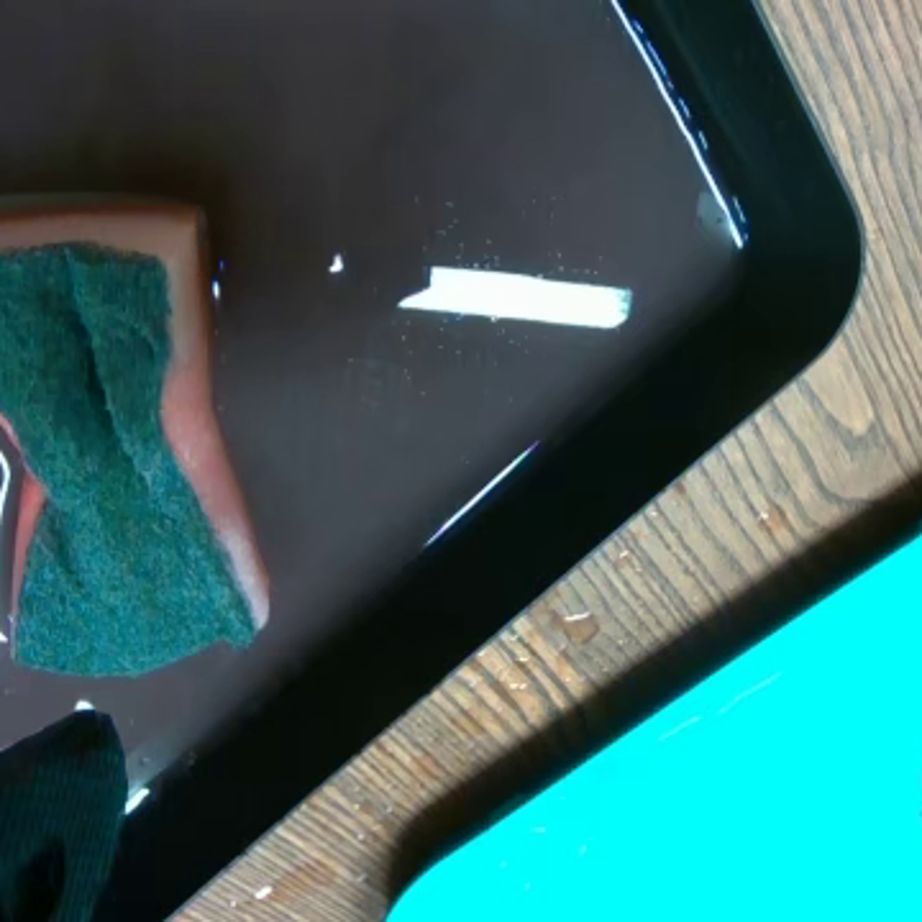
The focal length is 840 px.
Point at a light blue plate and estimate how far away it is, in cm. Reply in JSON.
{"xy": [738, 815], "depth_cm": 31.3}
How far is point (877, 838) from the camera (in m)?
0.353
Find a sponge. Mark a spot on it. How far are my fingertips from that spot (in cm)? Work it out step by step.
Where the fingertips would meet: at (520, 758), depth ~ 9.5 cm
Sponge: at (44, 303), depth ~ 14.1 cm
Forward = object depth - fingertip depth = 14.1 - 9.5 = 4.6 cm
Right of the fingertips ~ -8.2 cm
Down from the fingertips ~ -6.1 cm
Distance = sqrt(forward**2 + right**2 + down**2) = sqrt(4.6**2 + (-8.2)**2 + (-6.1)**2) = 11.2 cm
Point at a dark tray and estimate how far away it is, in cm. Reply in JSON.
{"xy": [408, 137], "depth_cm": 17.7}
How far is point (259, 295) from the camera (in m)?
0.180
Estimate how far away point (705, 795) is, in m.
0.301
